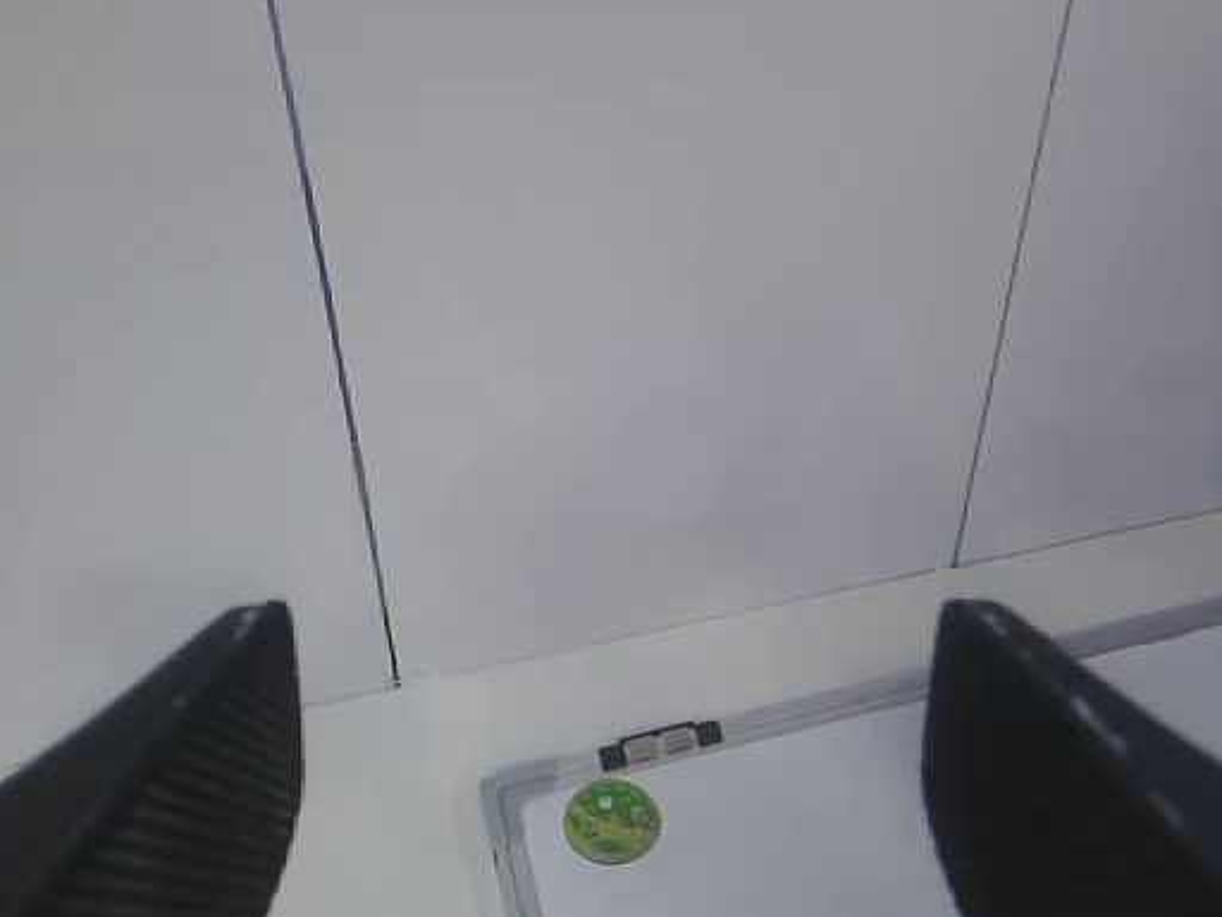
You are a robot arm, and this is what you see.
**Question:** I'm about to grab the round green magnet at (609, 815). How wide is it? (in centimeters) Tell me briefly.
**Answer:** 5.4 centimeters or so.

